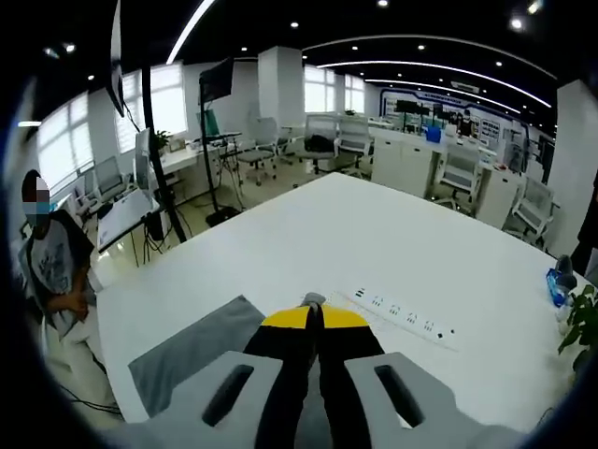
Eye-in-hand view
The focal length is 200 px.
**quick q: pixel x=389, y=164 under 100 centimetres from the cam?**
no

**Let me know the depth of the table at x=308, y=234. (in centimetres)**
58.4 centimetres

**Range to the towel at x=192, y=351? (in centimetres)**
26.1 centimetres

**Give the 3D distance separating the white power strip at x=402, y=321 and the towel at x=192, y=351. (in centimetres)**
41.3 centimetres

